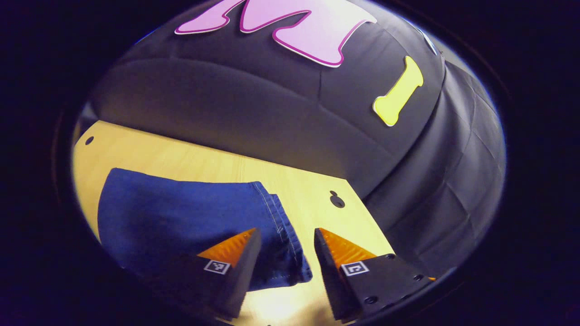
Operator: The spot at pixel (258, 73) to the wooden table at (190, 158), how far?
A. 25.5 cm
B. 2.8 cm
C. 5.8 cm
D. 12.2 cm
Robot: A
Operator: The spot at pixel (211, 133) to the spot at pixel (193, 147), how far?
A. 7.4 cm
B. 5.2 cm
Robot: A
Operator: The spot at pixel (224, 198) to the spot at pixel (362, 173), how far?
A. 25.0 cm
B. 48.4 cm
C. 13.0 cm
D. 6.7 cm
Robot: B
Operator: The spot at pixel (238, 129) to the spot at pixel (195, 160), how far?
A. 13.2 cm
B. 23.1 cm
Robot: A
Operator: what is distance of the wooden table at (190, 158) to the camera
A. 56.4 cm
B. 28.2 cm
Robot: B
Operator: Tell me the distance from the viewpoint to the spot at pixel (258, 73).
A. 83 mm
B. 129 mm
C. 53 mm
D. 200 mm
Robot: D
